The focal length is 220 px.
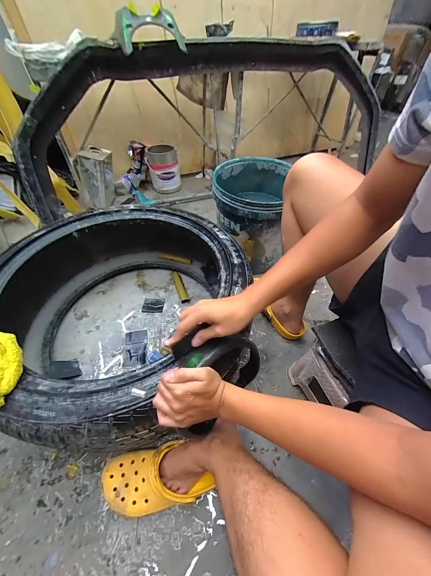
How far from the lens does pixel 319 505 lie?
438 millimetres

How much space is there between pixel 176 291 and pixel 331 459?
692 mm

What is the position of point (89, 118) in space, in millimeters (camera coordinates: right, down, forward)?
(-610, -816, 1121)

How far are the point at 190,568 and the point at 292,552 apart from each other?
347mm

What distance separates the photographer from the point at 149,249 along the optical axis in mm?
921

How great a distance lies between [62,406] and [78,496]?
0.916 feet

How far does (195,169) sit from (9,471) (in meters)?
1.533

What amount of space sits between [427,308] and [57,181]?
4.441 feet

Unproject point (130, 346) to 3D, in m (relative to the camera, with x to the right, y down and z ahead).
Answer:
(-0.261, 0.184, 0.684)

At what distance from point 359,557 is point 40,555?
1.895 feet

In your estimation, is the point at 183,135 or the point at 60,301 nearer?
the point at 60,301

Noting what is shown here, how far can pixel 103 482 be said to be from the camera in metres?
0.440

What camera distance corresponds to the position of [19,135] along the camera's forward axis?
2.619ft

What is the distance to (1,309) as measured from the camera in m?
0.675

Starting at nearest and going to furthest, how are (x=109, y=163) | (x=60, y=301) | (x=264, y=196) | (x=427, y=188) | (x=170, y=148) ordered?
(x=427, y=188)
(x=60, y=301)
(x=264, y=196)
(x=109, y=163)
(x=170, y=148)

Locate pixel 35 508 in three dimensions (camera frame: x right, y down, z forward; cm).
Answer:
(-37.2, 45.7, 45.1)

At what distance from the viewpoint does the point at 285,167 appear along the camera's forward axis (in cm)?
80.4

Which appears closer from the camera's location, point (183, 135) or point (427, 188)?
point (427, 188)

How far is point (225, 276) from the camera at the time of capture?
1.831 feet

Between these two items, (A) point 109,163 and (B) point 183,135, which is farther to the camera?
(B) point 183,135

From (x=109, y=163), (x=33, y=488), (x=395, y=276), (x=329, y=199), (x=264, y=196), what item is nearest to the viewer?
(x=395, y=276)

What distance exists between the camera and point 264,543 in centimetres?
22.1

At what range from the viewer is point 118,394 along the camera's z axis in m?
0.363
